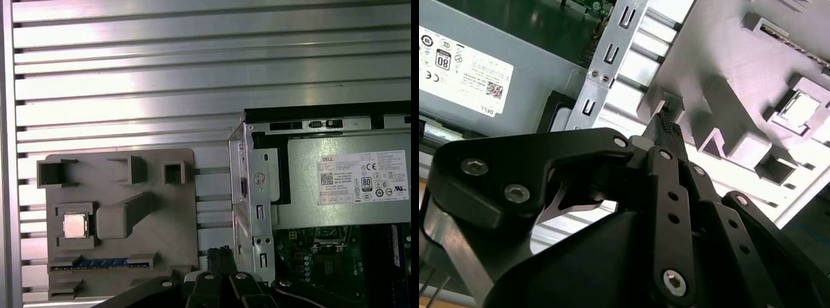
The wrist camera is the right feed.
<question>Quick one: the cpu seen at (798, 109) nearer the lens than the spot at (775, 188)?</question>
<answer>Yes.</answer>
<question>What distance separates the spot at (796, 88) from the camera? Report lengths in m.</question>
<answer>Around 0.338 m.</answer>
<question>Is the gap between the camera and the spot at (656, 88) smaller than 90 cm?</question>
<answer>Yes.</answer>
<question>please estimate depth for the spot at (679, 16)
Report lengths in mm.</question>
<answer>Around 320 mm.</answer>
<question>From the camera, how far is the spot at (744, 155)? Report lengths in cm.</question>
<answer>Around 24.0 cm.</answer>
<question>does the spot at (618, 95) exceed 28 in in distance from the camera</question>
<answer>No.</answer>
